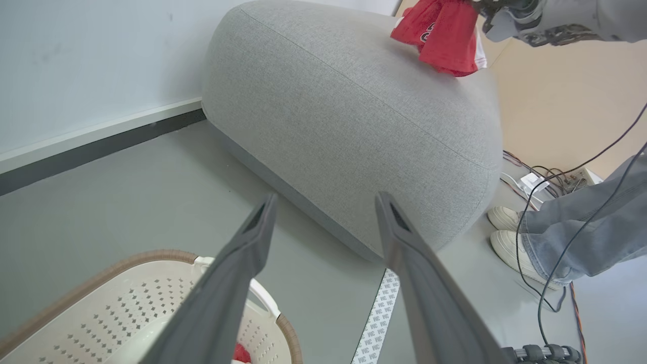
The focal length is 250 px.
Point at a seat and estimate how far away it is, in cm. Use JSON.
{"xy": [354, 116], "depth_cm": 36.6}
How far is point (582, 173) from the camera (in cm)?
116.4
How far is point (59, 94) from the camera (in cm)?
35.6
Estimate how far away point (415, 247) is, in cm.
8.2
